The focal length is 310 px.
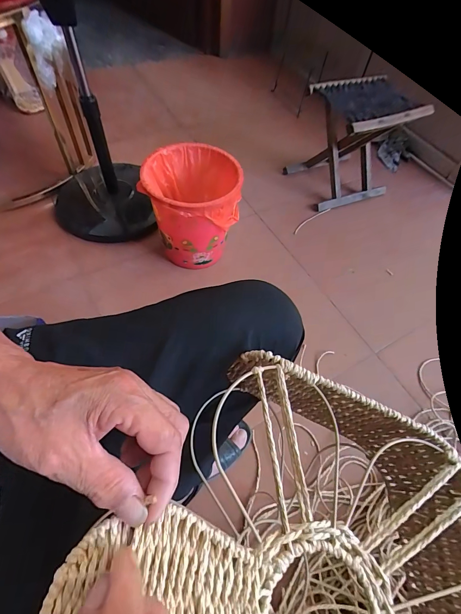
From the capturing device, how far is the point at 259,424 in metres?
0.705

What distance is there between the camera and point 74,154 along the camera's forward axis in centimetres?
103.4

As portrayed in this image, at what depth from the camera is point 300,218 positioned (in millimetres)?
1084

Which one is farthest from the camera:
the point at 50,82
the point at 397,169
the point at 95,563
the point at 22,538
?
the point at 397,169

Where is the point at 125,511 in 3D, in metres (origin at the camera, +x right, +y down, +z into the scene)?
(-0.067, 0.132, 0.198)

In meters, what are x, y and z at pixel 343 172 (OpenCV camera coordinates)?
(0.451, -0.538, 1.231)

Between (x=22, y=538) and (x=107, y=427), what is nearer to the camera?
(x=107, y=427)

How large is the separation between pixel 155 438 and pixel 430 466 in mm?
285

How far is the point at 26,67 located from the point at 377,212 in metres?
1.161

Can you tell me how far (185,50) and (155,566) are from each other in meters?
1.792

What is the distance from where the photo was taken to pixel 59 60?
0.803 metres

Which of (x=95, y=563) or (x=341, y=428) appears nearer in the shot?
(x=95, y=563)

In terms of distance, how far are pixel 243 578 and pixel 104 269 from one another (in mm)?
827

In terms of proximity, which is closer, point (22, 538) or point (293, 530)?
point (293, 530)

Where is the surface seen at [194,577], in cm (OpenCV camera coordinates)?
(-2.4, 18.1, 20.6)

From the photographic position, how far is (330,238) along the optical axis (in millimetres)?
1040

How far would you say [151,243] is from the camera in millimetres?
941

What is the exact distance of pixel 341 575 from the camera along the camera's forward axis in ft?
1.773

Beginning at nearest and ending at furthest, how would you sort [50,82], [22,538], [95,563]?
[95,563]
[22,538]
[50,82]

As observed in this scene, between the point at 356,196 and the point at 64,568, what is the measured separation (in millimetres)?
1260

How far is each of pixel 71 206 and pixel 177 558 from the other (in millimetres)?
1094

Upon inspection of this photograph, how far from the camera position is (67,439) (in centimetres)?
18.9

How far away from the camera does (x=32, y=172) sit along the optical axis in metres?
1.201
